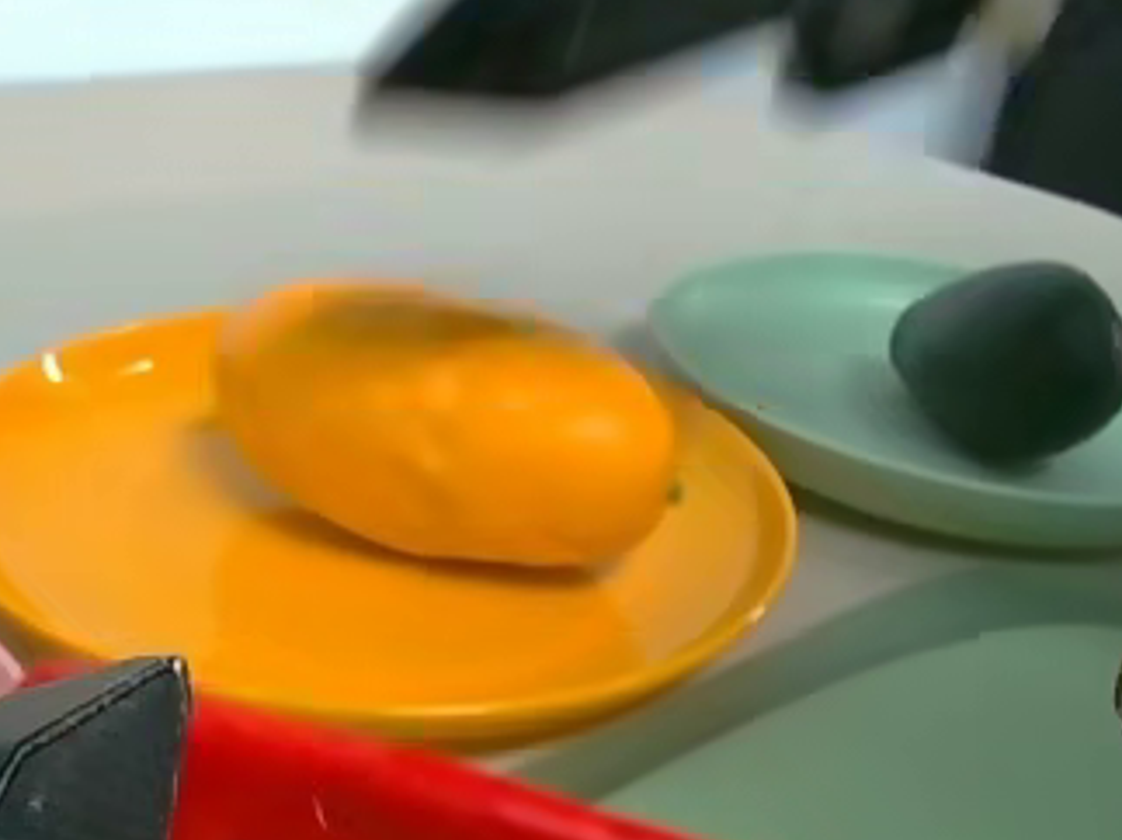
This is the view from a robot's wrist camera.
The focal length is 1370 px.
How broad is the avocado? 2.3 inches
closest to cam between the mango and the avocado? the mango
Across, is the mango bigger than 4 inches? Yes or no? no
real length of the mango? 4.0 inches
